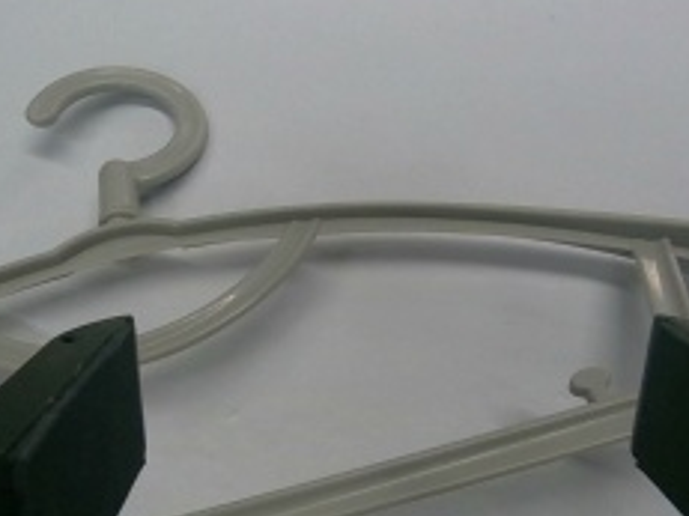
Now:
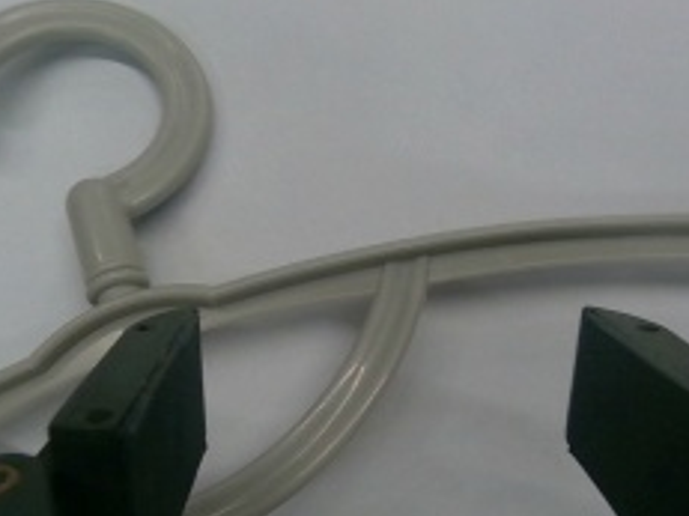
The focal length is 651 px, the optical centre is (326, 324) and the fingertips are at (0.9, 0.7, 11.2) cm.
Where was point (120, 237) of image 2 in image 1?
[128, 195]
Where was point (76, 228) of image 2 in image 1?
[100, 187]
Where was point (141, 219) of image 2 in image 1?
[146, 195]
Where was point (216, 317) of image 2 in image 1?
[176, 244]
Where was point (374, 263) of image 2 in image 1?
[284, 219]
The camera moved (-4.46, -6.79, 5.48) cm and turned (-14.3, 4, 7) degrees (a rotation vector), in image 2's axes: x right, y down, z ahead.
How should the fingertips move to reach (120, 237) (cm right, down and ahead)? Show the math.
In image 1: (128, 195)
Lens distortion: small
With the camera's turn undone = (128, 195) rotated by (14.3, -4, -7) degrees = (32, 40)
Shift in y = 40 − 237 = -197 px
Pixels from centre = 40 − 324 = -284 px
Depth = (focal length × move down − pixels from centre × move ahead) ÷ shift = (651 × (-6.79) − (-284) × 5.48) ÷ (-197) = (-4420.29 − (-1556.32)) ÷ (-197) = -2863.97 ÷ (-197) = 14.5 cm
Right of the camera = (x − centre x) × depth ÷ focal length = (120 − 326) × 14.5 ÷ 651 = -4.6 cm
Down from the camera = (y − centre y) × depth ÷ focal length = (237 − 324) × 14.5 ÷ 651 = -1.9 cm
Offset = (right, down, depth) − fingertips = (-4.6, -1.9, 14.5) − (0.9, 0.7, 11.2) = (-5.5, -2.6, 3.3) cm
Between the fingers? no
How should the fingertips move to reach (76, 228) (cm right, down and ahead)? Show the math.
In image 1: (100, 187)
Lens distortion: small
With the camera's turn undone = (100, 187) rotated by (14.3, -4, -7) degrees = (-2, 34)
Shift in y = 34 − 228 = -194 px
Pixels from centre = 34 − 324 = -290 px
Depth = (focal length × move down − pixels from centre × move ahead) ÷ shift = (651 × (-6.79) − (-290) × 5.48) ÷ (-194) = (-4420.29 − (-1589.2)) ÷ (-194) = -2831.09 ÷ (-194) = 14.6 cm
Right of the camera = (x − centre x) × depth ÷ focal length = (76 − 326) × 14.6 ÷ 651 = -5.6 cm
Down from the camera = (y − centre y) × depth ÷ focal length = (228 − 324) × 14.6 ÷ 651 = -2.2 cm
Offset = (right, down, depth) − fingertips = (-5.6, -2.2, 14.6) − (0.9, 0.7, 11.2) = (-6.5, -2.9, 3.4) cm
Between the fingers? no
